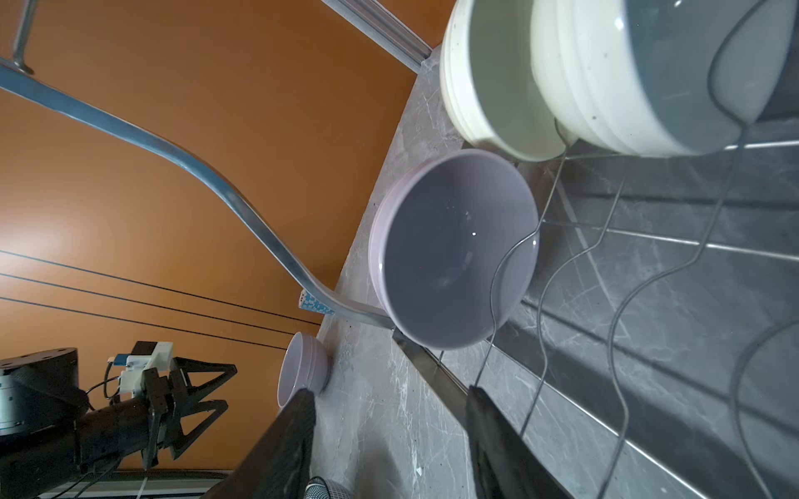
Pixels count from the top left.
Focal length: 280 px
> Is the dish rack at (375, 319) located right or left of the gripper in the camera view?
left
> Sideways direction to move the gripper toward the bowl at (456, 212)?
right
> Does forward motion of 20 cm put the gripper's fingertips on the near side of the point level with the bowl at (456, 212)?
no
